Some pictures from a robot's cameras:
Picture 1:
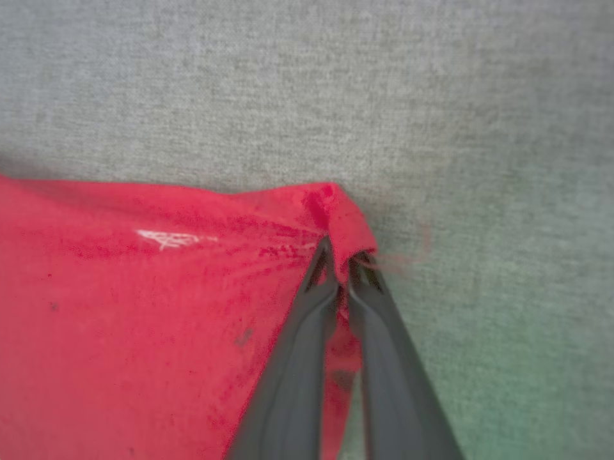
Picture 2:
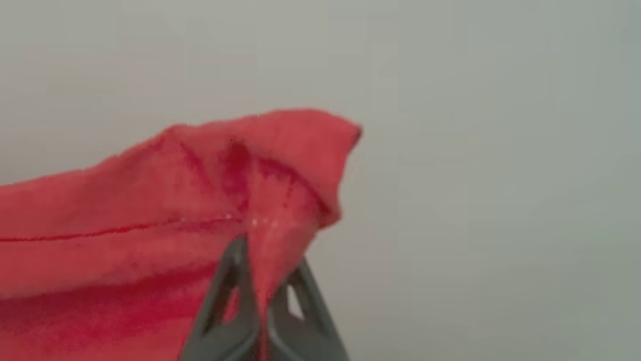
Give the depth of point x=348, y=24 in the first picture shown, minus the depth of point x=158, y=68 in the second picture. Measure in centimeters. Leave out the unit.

-17.0

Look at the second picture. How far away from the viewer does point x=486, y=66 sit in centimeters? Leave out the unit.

23.8

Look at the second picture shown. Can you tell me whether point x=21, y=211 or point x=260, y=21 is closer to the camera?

point x=21, y=211

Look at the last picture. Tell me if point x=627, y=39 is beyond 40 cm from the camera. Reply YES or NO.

NO

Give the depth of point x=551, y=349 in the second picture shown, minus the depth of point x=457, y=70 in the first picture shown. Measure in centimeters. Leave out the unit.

24.8

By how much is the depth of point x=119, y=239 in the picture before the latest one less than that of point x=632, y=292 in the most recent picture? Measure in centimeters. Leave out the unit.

18.5

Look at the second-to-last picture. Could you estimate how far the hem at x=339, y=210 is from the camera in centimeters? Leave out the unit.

8.6

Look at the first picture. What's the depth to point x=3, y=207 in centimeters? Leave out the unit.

11.7

